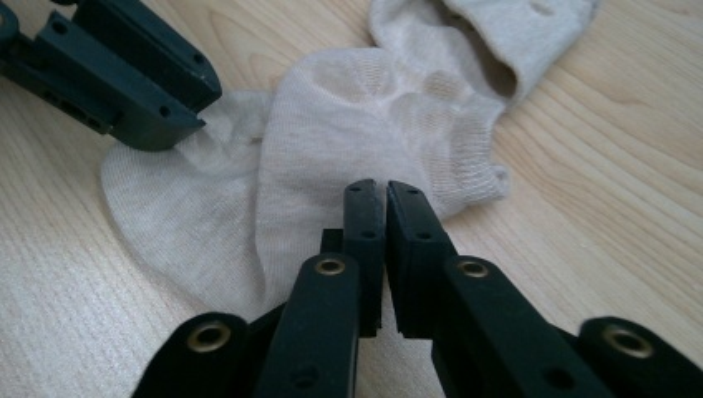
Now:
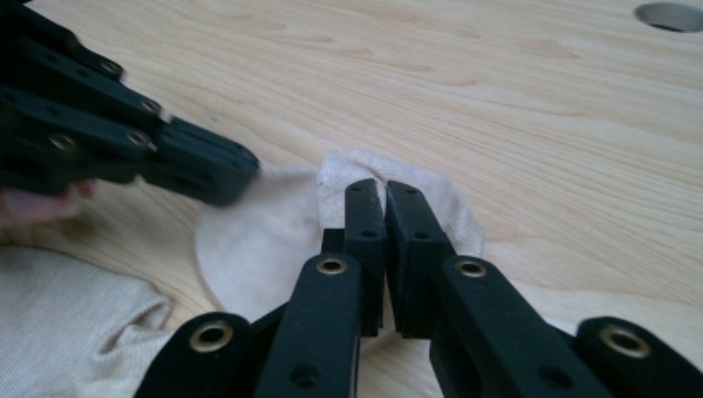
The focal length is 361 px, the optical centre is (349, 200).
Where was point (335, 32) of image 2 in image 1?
out of view
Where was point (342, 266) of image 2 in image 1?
on the gripper
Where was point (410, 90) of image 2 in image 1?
[622, 0]
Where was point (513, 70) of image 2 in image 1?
out of view
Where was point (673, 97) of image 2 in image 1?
out of view
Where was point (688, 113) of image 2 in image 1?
out of view
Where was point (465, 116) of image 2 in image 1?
[683, 47]
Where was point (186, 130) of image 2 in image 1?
moved
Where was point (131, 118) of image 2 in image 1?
moved
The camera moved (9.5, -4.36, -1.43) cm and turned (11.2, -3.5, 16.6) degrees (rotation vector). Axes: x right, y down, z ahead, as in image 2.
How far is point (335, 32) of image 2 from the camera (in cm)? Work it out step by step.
Match in image 1: out of view, so can't triangulate
Depth by eye: about 28.7 cm
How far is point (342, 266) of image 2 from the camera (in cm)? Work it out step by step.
Match in image 1: it moves with the camera, so can't triangulate
Depth by eye: about 7.2 cm
